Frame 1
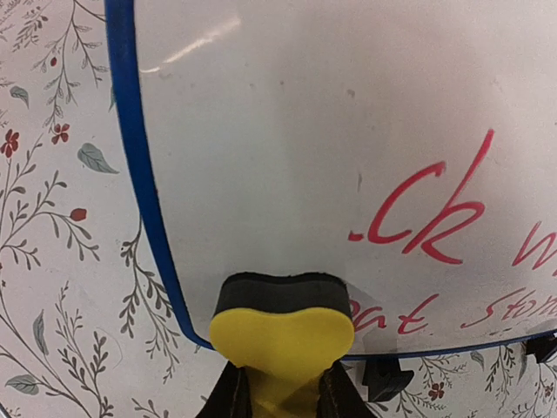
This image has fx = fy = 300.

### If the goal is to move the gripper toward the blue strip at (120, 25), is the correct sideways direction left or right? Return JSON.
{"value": "left"}

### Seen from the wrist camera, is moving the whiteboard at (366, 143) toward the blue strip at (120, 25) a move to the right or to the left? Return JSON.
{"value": "left"}

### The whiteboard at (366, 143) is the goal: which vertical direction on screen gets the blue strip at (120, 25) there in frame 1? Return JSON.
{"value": "down"}

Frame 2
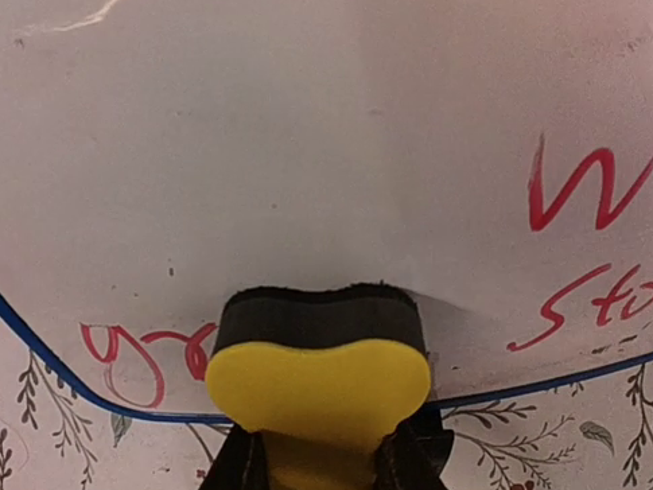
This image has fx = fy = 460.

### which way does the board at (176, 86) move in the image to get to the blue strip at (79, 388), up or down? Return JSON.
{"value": "down"}

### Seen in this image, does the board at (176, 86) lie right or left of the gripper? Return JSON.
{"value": "left"}

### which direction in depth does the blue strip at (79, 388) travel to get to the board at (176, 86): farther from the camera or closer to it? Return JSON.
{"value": "closer"}

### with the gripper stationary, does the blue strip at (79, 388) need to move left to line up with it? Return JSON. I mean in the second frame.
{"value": false}

